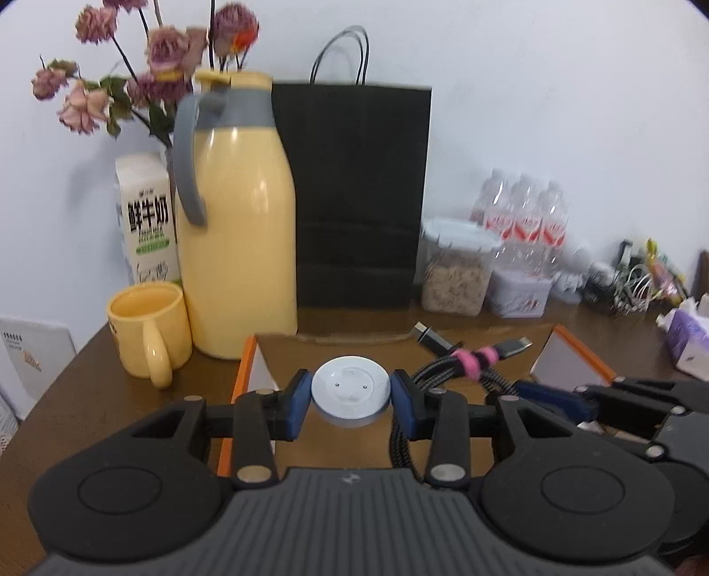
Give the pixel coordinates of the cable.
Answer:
(456, 366)

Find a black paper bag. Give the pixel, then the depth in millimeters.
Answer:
[359,195], 440 millimeters

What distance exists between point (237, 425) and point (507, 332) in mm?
312

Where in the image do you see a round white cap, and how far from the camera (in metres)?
(350, 390), 0.128 metres

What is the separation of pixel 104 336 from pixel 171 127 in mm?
311

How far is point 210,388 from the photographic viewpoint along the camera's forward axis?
31.4 centimetres

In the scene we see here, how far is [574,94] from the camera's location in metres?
0.459

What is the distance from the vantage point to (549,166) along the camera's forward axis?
0.528 m

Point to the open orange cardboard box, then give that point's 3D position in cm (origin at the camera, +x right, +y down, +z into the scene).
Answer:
(248, 367), at (-8.1, 5.6, 24.5)

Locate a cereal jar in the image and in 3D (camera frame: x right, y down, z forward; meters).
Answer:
(456,270), at (0.151, -0.038, 0.466)

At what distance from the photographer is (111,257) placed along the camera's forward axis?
55.9 cm

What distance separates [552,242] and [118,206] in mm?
716

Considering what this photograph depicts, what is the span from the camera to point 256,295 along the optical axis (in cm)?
34.3

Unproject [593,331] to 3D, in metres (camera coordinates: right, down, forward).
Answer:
(0.425, 0.061, 0.470)

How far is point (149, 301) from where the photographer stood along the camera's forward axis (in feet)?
1.138

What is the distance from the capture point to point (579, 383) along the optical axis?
277 millimetres

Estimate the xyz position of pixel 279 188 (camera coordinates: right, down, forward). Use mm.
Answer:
(-76, -113, 326)

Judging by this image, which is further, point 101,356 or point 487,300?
point 487,300

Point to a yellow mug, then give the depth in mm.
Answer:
[148,330], 275 mm

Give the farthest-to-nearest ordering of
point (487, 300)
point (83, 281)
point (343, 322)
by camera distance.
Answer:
1. point (83, 281)
2. point (487, 300)
3. point (343, 322)

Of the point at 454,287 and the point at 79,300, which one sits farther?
the point at 79,300

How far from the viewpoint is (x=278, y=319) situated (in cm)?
37.5

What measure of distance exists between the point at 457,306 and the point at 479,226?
0.169 meters
